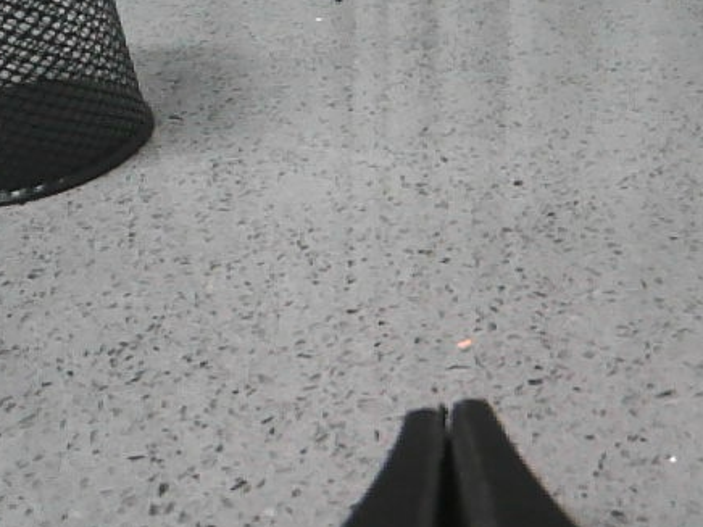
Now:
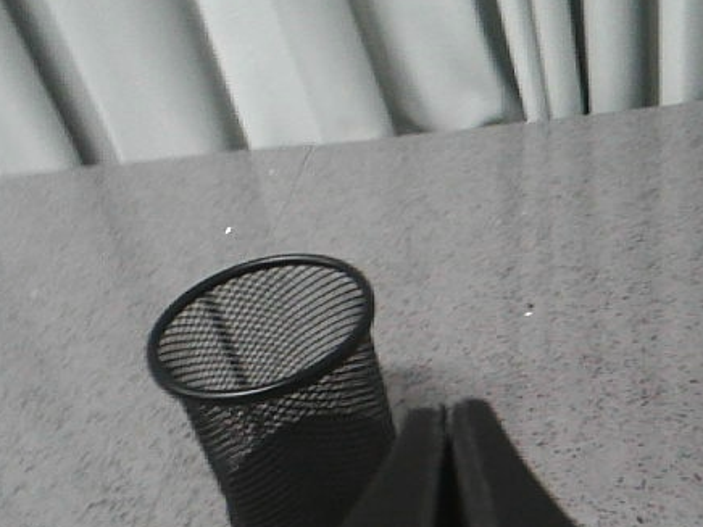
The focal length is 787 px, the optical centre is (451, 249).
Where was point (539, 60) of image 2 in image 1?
out of view
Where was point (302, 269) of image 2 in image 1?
out of view
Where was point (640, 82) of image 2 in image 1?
out of view
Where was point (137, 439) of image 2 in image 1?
out of view
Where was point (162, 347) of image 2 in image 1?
out of view
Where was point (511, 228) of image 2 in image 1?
out of view
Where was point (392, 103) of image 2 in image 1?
out of view
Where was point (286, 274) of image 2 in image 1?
out of view
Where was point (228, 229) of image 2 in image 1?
out of view
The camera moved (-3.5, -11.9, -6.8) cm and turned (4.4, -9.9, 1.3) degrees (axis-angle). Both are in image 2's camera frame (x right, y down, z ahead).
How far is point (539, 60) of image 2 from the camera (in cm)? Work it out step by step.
Match in image 1: out of view, so can't triangulate
Depth by eye: about 64.9 cm
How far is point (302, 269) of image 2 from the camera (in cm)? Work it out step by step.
Match in image 1: out of view, so can't triangulate
Depth by eye: about 34.4 cm
